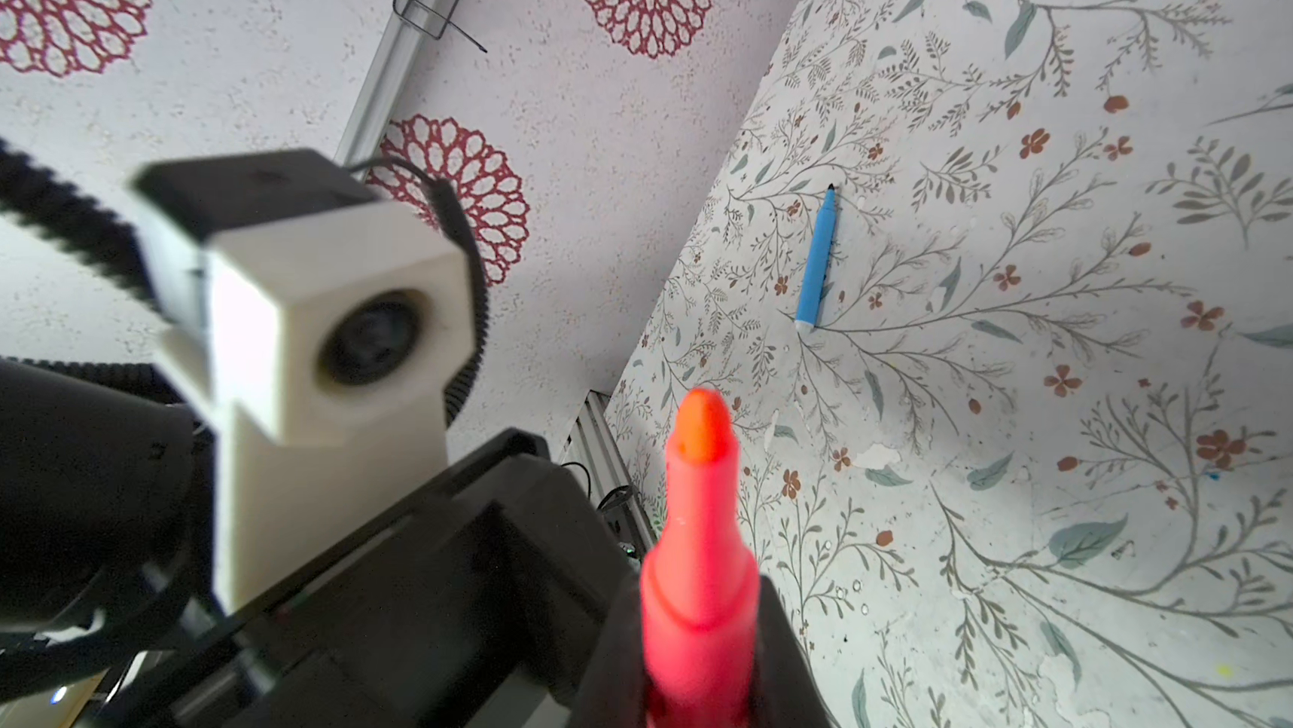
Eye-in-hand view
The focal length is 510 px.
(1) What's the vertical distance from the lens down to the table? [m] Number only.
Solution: 0.259
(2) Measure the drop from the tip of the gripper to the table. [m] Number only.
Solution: 0.197
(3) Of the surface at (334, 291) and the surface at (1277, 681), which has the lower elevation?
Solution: surface at (1277, 681)
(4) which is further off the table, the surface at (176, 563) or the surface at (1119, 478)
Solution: surface at (176, 563)
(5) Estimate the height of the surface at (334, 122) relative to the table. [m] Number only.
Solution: 0.391
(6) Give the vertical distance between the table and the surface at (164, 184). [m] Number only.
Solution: 0.298
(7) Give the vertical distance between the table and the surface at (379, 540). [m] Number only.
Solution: 0.246
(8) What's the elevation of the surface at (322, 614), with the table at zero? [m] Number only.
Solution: 0.252
